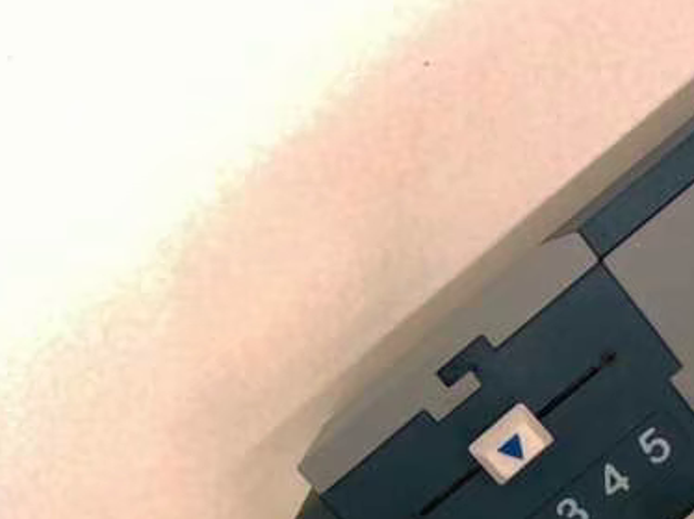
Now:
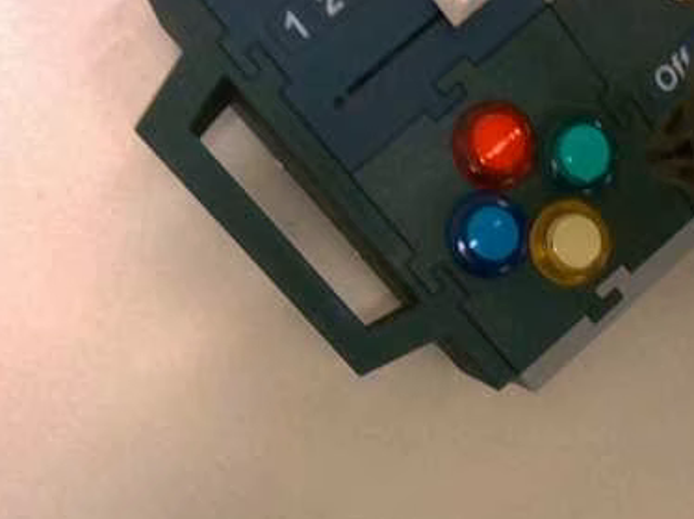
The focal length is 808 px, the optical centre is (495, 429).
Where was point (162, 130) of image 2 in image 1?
out of view
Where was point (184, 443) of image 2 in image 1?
out of view
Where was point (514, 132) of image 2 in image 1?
out of view
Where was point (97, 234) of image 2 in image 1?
out of view
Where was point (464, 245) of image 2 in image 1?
out of view
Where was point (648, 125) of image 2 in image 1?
out of view
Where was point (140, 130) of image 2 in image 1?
out of view
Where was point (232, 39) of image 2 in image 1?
out of view
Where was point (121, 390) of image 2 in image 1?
out of view
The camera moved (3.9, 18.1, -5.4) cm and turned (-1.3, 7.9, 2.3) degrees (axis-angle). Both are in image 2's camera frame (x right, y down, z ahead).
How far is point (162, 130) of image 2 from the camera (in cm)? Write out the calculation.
In image 1: out of view, so can't triangulate
Depth by eye ≈ 27.8 cm
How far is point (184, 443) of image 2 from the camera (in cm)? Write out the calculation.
In image 1: out of view, so can't triangulate
Depth by eye ≈ 38.2 cm
